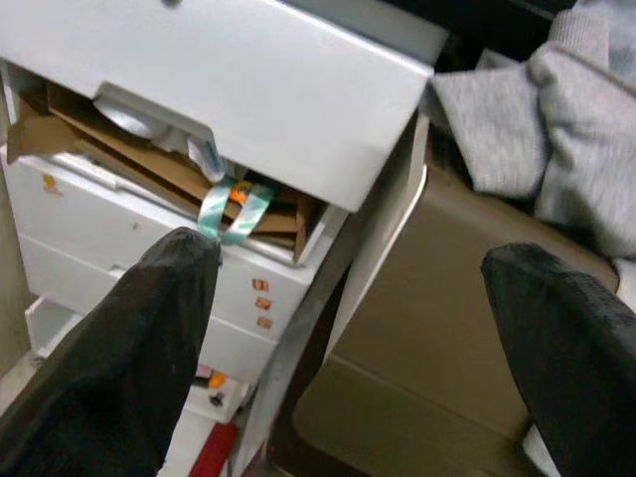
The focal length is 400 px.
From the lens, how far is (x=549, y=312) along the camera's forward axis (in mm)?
77

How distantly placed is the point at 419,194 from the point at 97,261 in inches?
21.38

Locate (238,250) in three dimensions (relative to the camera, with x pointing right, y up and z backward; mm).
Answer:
(-99, -20, -503)

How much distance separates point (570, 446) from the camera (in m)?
0.072

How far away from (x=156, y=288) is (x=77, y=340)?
1.4 cm

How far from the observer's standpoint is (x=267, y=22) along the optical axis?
313 millimetres

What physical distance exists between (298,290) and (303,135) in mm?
221

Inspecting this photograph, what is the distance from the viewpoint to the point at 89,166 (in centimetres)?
49.6

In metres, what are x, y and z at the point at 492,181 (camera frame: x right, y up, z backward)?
(0.094, 0.029, -0.218)

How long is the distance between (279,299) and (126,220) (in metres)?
0.221

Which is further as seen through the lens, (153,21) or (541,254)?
(153,21)

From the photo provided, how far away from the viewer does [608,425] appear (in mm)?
63

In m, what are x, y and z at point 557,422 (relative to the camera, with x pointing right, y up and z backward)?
(0.045, -0.035, -0.076)

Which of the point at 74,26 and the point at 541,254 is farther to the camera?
the point at 74,26

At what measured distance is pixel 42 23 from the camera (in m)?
0.363

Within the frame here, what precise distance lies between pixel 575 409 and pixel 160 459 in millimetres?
73

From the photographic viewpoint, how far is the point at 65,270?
0.642 metres

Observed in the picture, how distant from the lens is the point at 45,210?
1.801 feet

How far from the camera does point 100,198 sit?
0.504m

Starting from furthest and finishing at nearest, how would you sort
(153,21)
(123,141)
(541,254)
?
(123,141) → (153,21) → (541,254)

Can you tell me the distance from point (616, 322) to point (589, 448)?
0.022 metres

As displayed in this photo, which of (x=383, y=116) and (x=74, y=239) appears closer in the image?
(x=383, y=116)

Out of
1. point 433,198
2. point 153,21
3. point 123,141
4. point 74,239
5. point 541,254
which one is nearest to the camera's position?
point 541,254
